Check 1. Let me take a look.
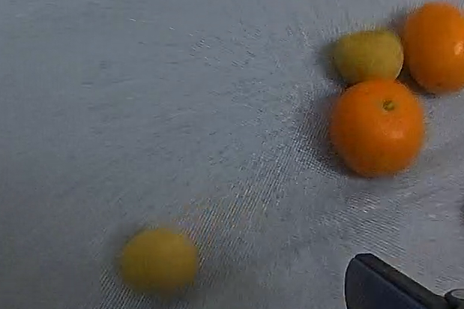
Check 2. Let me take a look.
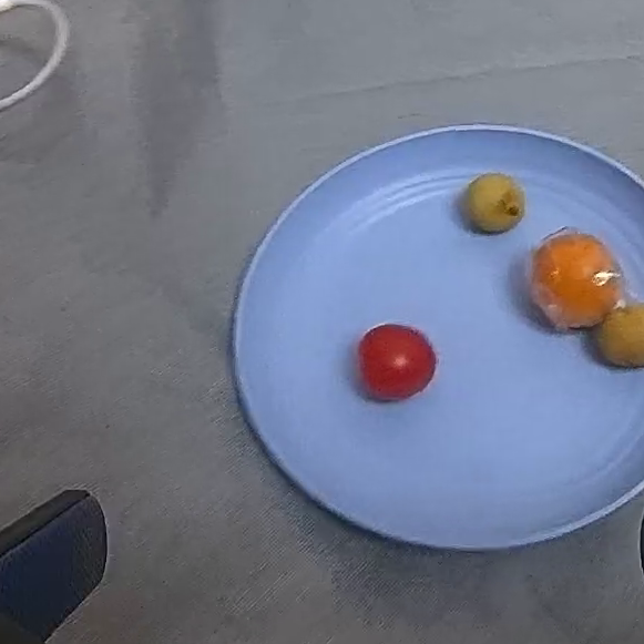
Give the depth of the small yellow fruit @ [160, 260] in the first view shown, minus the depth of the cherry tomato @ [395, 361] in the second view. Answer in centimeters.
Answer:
-13 centimetres
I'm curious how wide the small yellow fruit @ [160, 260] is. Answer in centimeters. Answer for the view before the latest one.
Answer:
3 centimetres
